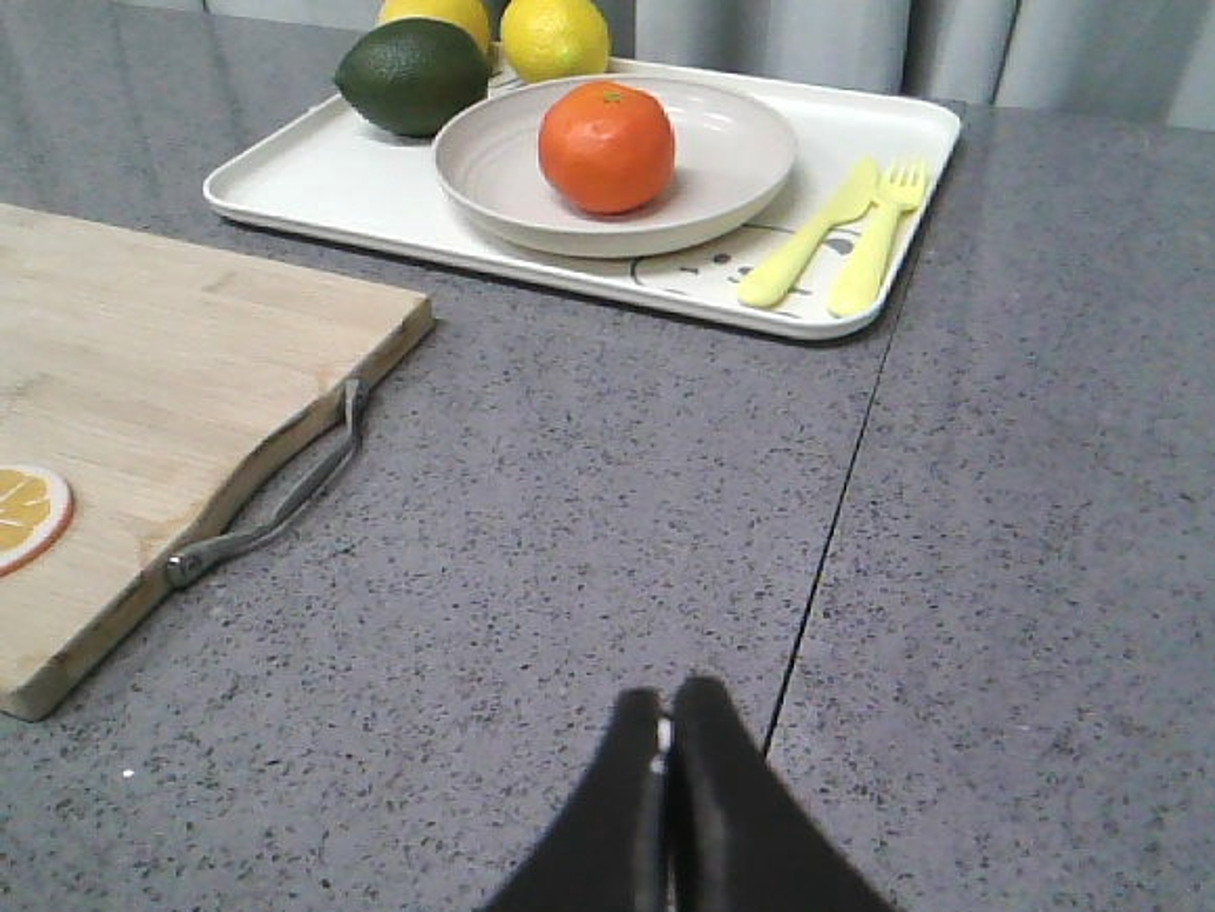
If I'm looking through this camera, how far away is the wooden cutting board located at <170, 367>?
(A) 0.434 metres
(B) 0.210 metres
(A) 0.434 metres
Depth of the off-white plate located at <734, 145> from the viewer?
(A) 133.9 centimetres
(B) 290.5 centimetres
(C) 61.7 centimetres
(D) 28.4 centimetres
(C) 61.7 centimetres
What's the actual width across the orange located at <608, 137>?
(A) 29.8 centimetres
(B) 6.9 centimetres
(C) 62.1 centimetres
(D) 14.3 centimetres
(B) 6.9 centimetres
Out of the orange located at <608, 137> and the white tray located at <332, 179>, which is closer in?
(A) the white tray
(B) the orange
(B) the orange
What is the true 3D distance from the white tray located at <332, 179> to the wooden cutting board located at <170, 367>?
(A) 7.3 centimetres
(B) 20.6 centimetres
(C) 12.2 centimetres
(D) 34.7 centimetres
(B) 20.6 centimetres
